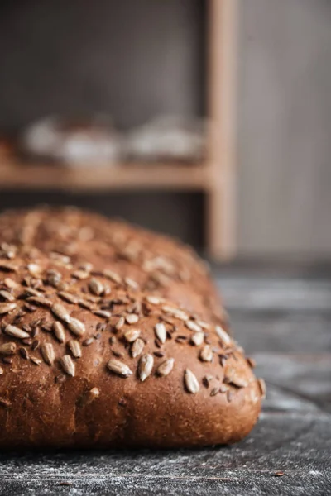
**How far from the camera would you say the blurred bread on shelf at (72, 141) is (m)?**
Around 1.84m.

